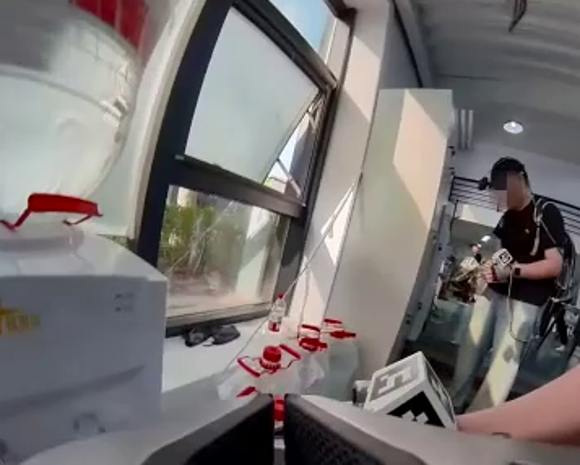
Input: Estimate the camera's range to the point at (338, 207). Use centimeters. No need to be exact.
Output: The depth is 141 cm.
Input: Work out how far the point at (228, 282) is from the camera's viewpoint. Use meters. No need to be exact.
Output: Depth: 1.30 m.
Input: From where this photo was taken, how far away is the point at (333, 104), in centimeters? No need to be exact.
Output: Depth: 151 cm.
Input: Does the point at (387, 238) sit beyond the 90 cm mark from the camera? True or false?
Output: True.
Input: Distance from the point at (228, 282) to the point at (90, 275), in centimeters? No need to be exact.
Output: They're about 117 cm apart.
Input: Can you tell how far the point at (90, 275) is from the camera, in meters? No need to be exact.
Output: Roughly 0.16 m from the viewpoint.
